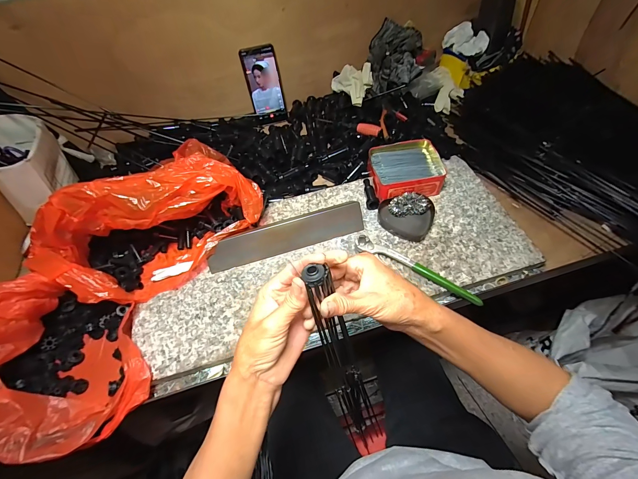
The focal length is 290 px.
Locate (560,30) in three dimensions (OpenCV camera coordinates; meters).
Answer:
(0.502, -0.434, 0.609)

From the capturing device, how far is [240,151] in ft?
1.921

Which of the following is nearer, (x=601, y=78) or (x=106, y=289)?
(x=106, y=289)

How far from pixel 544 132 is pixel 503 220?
0.712 ft

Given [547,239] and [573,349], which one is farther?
[573,349]

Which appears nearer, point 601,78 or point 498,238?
point 498,238

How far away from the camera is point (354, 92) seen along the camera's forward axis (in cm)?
66.5

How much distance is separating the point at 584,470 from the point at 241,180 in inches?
19.89

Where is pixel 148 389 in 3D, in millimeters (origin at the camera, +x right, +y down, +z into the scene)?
(-229, 201, 393)

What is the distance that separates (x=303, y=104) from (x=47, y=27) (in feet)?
1.627

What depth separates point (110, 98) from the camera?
1.956 ft

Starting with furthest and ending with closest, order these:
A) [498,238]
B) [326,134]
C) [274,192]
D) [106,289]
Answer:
1. [326,134]
2. [274,192]
3. [498,238]
4. [106,289]

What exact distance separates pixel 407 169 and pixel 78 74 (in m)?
0.658

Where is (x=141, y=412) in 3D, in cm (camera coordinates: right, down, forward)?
(-38.3, 37.3, 63.4)

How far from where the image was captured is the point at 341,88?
0.695 m

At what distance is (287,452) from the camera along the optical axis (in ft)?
1.666

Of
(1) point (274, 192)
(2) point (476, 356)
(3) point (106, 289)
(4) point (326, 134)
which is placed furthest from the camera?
(4) point (326, 134)

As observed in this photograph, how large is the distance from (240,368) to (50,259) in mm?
364

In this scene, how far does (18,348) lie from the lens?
39.7cm

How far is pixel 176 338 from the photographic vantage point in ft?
1.417

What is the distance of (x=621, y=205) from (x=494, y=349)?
41.1 cm

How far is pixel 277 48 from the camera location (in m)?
0.648

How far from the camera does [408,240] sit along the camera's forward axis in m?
0.491
